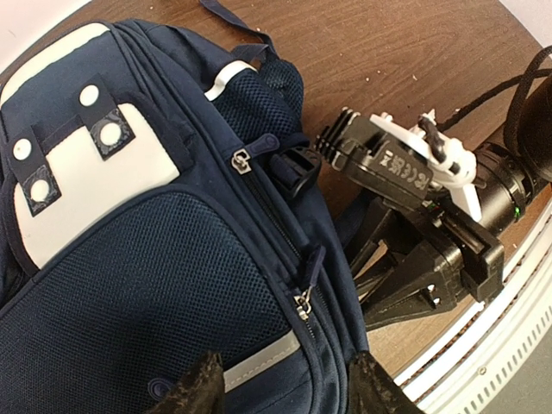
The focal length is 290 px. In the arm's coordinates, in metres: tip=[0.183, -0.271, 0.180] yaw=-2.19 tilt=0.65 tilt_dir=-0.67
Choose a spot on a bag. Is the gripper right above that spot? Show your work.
Bag: at (169, 237)
Where the gripper would land: (282, 343)
Offset right in the picture ~ -0.058 m
Offset up in the picture ~ 0.050 m
Picture right, in the arm's axes = (cos(yaw), sin(yaw)) = (cos(-2.19), sin(-2.19)) = (-0.580, -0.814)
Picture up, in the arm's axes = (-sin(yaw), cos(yaw)) = (0.814, -0.580)
Move = offset right * picture right + offset up * picture up = -0.058 * (-0.580, -0.814) + 0.050 * (0.814, -0.580) = (0.074, 0.018) m
Target = tip + move = (0.183, -0.271) + (0.074, 0.018) = (0.257, -0.253) m
Length of the move = sqrt(0.074**2 + 0.018**2) = 0.076 m
Lined up (within 0.02 m)? 0.076 >= 0.02, so no
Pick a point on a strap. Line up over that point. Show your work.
Strap: at (227, 15)
Where the gripper would land: (282, 343)
Offset right in the picture ~ -0.072 m
Offset up in the picture ~ 0.363 m
Picture right, in the arm's axes = (cos(yaw), sin(yaw)) = (cos(-2.19), sin(-2.19)) = (-0.580, -0.814)
Picture up, in the arm's axes = (-sin(yaw), cos(yaw)) = (0.814, -0.580)
Move = offset right * picture right + offset up * picture up = -0.072 * (-0.580, -0.814) + 0.363 * (0.814, -0.580) = (0.337, -0.152) m
Target = tip + move = (0.183, -0.271) + (0.337, -0.152) = (0.520, -0.423) m
Length of the move = sqrt(0.337**2 + (-0.152)**2) = 0.370 m
Lined up before moving (within 0.02 m)? 0.370 >= 0.02, so no
